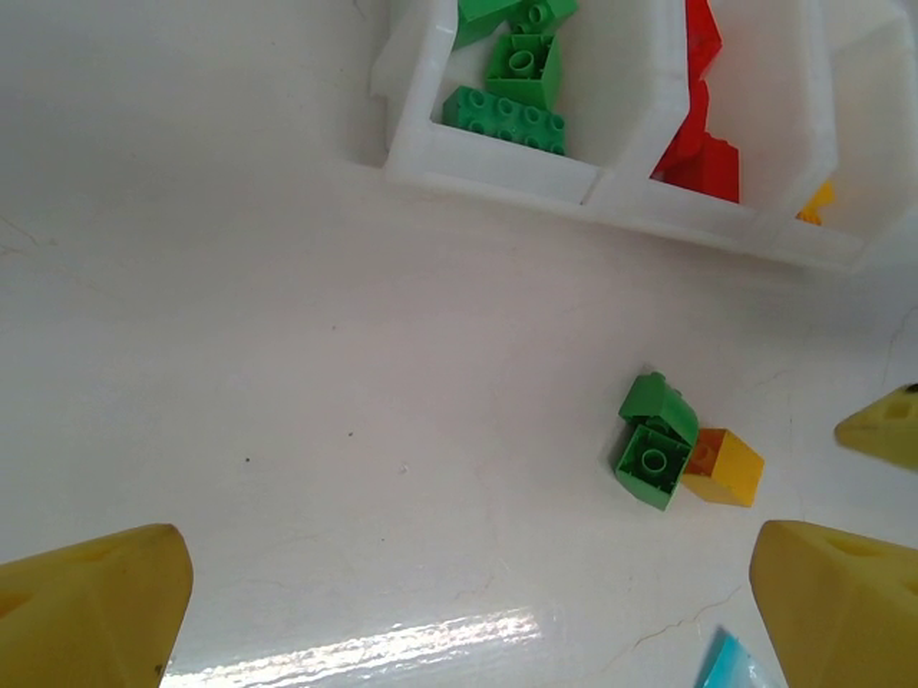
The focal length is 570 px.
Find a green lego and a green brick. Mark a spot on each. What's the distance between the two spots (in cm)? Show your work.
Green lego: pixel (474, 111), depth ~ 27.6 cm
Green brick: pixel (547, 20), depth ~ 29.5 cm
Difference in the image plane ~ 6.8 cm
Depth difference = 29.5 - 27.6 = 1.9 cm
Distance = sqrt(difference in the image plane**2 + depth difference**2) = sqrt(6.8**2 + 1.9**2) = 7.1 cm
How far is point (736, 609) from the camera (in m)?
0.35
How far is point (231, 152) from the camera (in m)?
0.24
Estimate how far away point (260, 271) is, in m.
0.24
